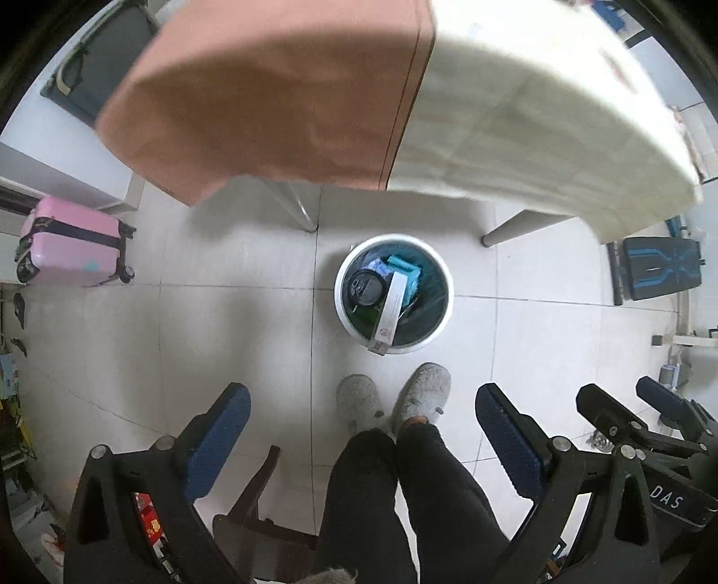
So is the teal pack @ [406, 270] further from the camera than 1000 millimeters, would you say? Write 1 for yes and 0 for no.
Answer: 0
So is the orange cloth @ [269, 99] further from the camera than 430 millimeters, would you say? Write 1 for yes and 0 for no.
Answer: 0
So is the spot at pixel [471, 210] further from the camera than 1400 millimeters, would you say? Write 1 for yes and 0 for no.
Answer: 0
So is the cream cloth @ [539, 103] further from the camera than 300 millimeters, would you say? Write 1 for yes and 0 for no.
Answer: 0
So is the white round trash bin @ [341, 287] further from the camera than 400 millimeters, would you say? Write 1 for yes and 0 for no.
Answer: 1
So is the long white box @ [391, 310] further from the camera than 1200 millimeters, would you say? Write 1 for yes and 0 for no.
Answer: 0
